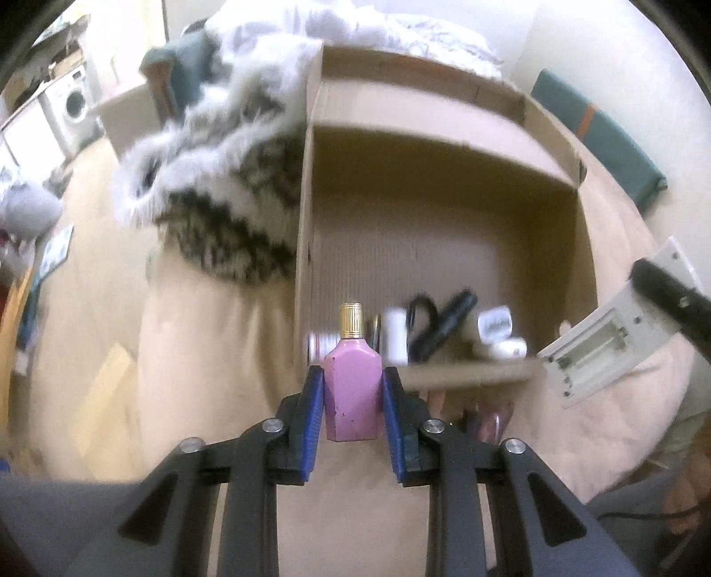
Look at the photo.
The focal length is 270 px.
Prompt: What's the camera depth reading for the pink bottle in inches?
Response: 4.3

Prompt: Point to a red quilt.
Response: no red quilt in this image

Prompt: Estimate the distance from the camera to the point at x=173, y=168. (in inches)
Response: 9.0

